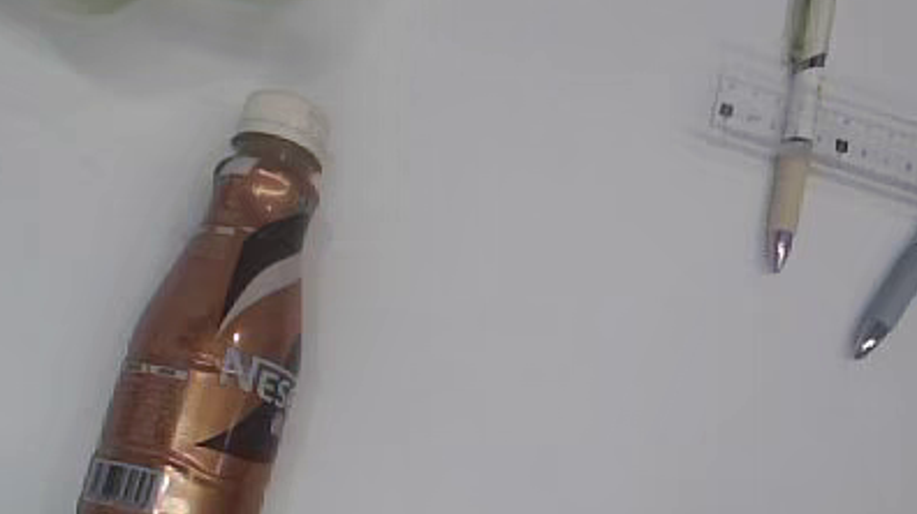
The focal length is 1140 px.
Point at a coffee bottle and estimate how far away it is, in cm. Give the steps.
Pixel: (214, 392)
Edge pixels: (146, 305), (302, 348)
Size in pixels = sqrt((302 - 146)**2 + (348 - 305)**2) = 162 px
True size ~ 5.3 cm
Depth = focal length * true size / size in pixels = 1140 * 5.3 / 162 = 37.3 cm
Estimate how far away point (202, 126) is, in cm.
43.2
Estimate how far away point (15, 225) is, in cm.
41.5
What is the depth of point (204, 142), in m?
0.43
